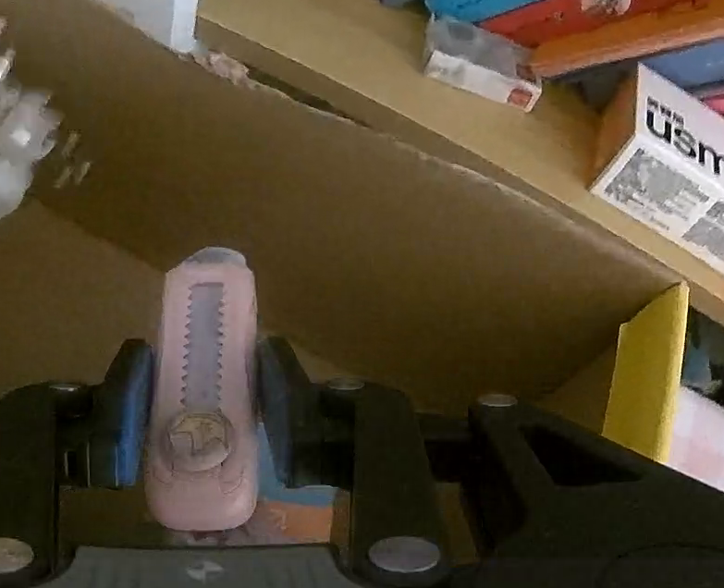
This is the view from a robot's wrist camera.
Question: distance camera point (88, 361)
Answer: The camera sees point (88, 361) at a depth of 233 mm.

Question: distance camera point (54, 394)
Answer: The camera sees point (54, 394) at a depth of 88 mm.

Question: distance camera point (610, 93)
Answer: The camera sees point (610, 93) at a depth of 305 mm.

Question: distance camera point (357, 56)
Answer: The camera sees point (357, 56) at a depth of 289 mm.

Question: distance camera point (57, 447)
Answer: The camera sees point (57, 447) at a depth of 77 mm.

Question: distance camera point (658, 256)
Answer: The camera sees point (658, 256) at a depth of 288 mm.

